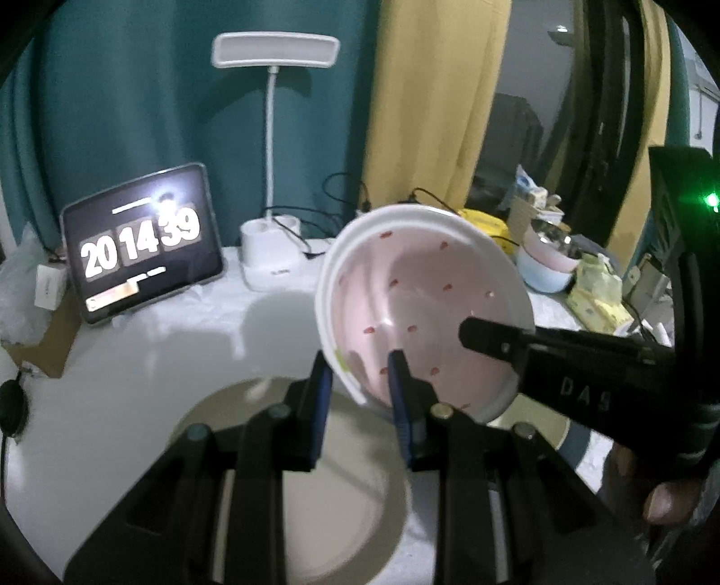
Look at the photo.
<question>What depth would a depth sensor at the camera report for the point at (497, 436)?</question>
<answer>I'd estimate 68mm.</answer>
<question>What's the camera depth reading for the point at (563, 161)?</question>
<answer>Roughly 897mm.</answer>
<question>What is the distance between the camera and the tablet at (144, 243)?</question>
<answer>About 294mm.</answer>
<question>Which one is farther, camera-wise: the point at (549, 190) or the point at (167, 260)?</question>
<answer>The point at (549, 190) is deeper.</answer>
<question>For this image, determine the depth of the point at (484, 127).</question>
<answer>Roughly 396mm.</answer>
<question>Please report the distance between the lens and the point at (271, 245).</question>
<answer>Maybe 385mm.</answer>
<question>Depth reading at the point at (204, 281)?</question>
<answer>Roughly 356mm from the viewpoint.</answer>
